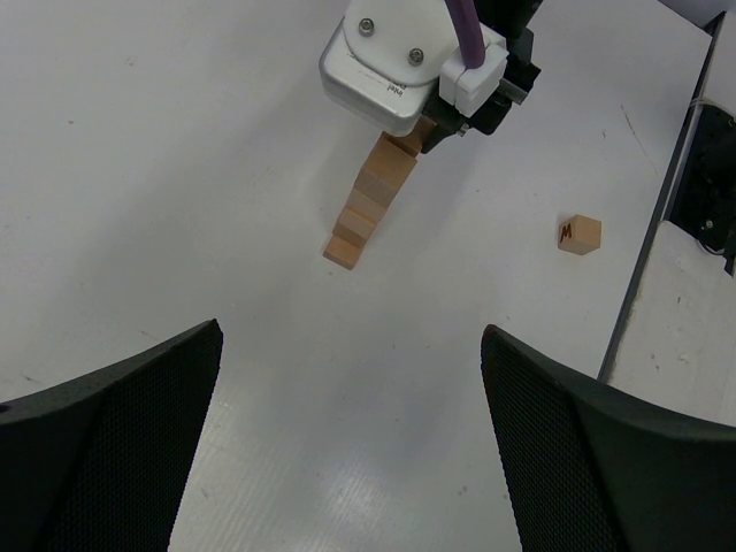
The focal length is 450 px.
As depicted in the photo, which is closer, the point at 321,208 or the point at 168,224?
the point at 168,224

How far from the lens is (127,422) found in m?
0.092

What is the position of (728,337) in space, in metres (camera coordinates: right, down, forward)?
(0.403, 0.065, 0.495)

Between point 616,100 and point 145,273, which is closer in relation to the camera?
point 145,273

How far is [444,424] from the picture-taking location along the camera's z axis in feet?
1.315

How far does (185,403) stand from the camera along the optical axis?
4.77 inches

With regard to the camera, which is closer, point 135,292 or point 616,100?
point 135,292

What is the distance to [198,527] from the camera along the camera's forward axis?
0.338 m

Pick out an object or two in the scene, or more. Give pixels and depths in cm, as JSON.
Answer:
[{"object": "leaning column", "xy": [366, 209], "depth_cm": 34.6}]

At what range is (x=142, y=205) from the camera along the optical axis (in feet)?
1.296

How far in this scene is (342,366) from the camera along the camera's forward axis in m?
0.395

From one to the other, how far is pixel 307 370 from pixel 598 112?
0.466m

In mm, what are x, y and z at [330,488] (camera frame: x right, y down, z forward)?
(-29, 171, 366)

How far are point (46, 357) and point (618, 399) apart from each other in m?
0.398

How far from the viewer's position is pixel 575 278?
0.473 m

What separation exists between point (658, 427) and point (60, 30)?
0.552 metres

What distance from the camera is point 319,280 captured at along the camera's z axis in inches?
16.21

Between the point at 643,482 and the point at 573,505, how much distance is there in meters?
0.025
